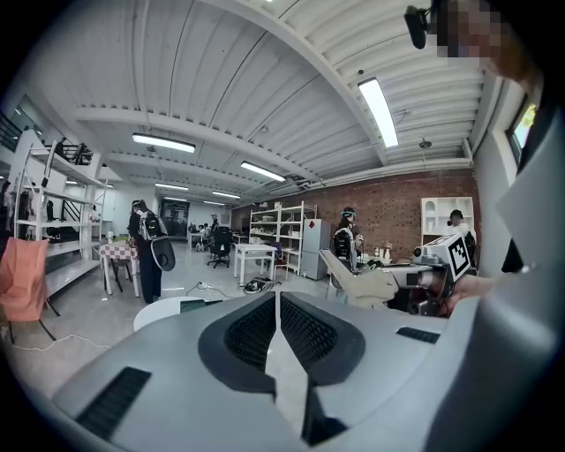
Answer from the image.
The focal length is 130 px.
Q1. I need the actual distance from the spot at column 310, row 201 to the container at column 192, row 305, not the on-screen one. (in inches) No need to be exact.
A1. Approx. 158 inches

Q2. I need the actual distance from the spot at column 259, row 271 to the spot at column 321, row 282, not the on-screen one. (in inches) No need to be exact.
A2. Approx. 65 inches

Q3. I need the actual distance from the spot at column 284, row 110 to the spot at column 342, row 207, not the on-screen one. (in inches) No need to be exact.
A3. Approx. 102 inches

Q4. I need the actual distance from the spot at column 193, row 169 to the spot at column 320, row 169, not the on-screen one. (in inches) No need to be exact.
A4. Approx. 143 inches

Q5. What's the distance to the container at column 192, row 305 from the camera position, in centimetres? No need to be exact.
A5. Approx. 59 centimetres

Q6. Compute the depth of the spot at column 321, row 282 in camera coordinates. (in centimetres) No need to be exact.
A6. Approx. 294 centimetres

